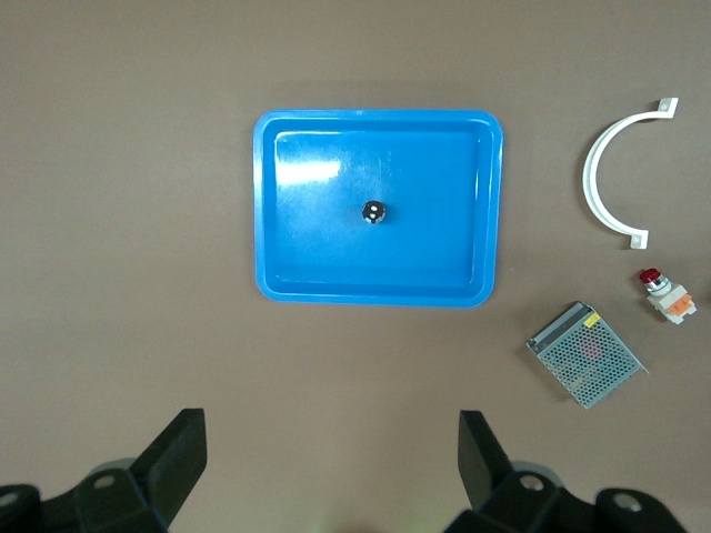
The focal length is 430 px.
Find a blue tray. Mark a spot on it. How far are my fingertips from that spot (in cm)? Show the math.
Where the fingertips would meet: at (331, 434), depth ~ 16.4 cm
Blue tray: at (426, 167), depth ~ 59.9 cm
Ahead = object depth - fingertip depth = 59.9 - 16.4 = 43.5 cm
Right of the fingertips ~ 10.4 cm
Down from the fingertips ~ -20.7 cm
Straight-line distance = sqrt(ahead**2 + right**2 + down**2) = sqrt(43.5**2 + 10.4**2 + (-20.7)**2) = 49.3 cm
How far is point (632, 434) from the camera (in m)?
0.641
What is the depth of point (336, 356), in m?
0.650
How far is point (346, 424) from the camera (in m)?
0.666
